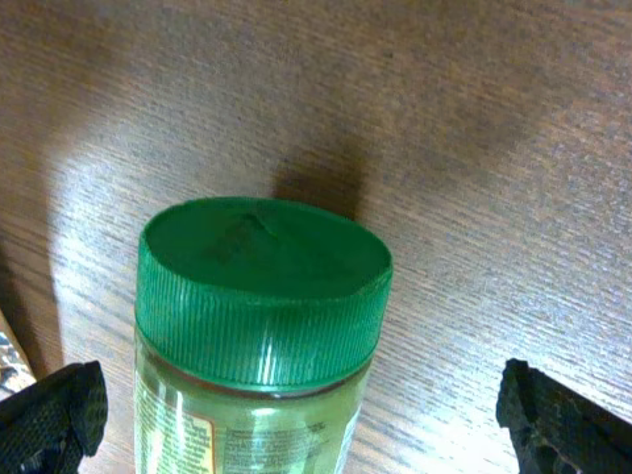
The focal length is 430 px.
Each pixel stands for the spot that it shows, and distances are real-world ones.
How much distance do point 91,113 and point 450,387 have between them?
164 mm

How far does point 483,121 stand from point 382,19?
4.1 cm

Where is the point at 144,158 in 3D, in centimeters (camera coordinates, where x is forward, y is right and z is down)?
(15.4, -6.4, -2.9)

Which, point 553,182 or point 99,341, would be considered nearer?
point 553,182

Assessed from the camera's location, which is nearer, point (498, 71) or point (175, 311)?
point (175, 311)

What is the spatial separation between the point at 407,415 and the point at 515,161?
0.325ft

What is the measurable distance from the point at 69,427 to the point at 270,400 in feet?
0.132

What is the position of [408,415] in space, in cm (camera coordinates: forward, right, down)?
(16.2, 3.5, 6.7)

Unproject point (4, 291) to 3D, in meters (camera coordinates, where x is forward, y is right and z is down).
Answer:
(0.198, -0.151, 0.026)

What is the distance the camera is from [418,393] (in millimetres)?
158

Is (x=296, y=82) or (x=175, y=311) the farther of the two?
(x=296, y=82)

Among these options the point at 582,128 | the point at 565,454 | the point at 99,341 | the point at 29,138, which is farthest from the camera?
the point at 99,341

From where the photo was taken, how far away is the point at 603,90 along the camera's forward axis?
11.4 cm

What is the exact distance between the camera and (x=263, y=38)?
13.0 centimetres

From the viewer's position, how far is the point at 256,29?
5.11 inches

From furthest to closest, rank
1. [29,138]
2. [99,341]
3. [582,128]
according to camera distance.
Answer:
1. [99,341]
2. [29,138]
3. [582,128]

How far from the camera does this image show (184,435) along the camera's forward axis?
0.094 meters

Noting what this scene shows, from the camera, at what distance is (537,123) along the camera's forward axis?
0.394 ft

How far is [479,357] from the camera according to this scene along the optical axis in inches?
5.79

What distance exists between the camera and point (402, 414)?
0.163m

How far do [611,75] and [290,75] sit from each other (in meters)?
0.086

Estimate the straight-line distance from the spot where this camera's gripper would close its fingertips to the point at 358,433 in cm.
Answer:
9.1

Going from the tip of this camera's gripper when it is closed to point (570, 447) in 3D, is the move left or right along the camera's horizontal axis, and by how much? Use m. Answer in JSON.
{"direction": "right", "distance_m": 0.048}

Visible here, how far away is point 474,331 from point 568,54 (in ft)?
0.281

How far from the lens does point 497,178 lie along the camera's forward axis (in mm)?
127

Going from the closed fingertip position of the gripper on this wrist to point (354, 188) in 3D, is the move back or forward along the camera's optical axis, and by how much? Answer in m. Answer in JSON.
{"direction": "forward", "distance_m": 0.044}

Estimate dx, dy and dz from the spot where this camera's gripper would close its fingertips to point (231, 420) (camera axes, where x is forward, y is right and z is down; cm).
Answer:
(-0.4, -1.3, 0.5)
